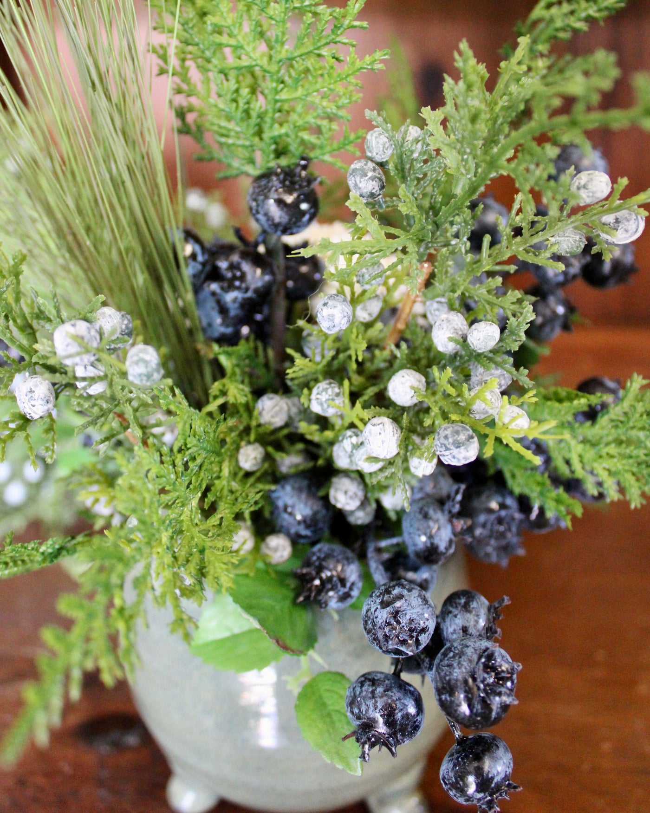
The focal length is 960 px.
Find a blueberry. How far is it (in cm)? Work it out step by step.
Position in the image: (474, 682)
Opposite edges: (461, 638), (487, 728)
Span in pixels = √((487 − 461)² + (728 − 638)²) = 94 px
Real span ≈ 1.5 cm
Depth = focal length × real span / span in pixels = 960 × 1.5 / 94 = 15.3 cm
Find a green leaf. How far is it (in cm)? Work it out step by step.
Position in the image: (328, 720)
Opposite edges: (315, 675), (344, 770)
Span in pixels = √((344 − 315)² + (770 − 675)²) = 99 px
Real span ≈ 1.8 cm
Depth = focal length × real span / span in pixels = 960 × 1.8 / 99 = 17.5 cm
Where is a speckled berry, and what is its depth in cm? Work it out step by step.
Position in the image: (383, 712)
Opposite edges: (370, 672), (395, 755)
Span in pixels = √((395 − 370)² + (755 − 672)²) = 87 px
Real span ≈ 1.5 cm
Depth = focal length × real span / span in pixels = 960 × 1.5 / 87 = 16.6 cm
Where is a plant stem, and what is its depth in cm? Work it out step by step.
Position in the image: (277, 306)
Opposite edges: (274, 234), (280, 387)
Span in pixels = √((280 − 274)² + (387 − 234)²) = 153 px
Real span ≈ 3.2 cm
Depth = focal length × real span / span in pixels = 960 × 3.2 / 153 = 20.1 cm
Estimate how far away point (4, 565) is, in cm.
16.8
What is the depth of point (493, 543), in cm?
19.7
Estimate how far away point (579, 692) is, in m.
0.261
